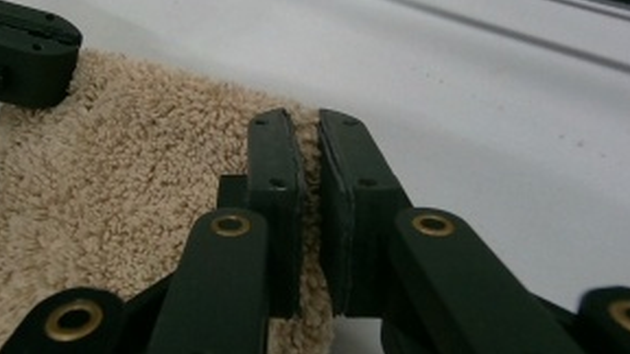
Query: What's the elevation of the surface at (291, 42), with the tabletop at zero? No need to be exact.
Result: Its height is 0 inches.
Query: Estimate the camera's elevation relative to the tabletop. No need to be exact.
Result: The camera is at 5 inches.
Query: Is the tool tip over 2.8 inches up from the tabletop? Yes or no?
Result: No.
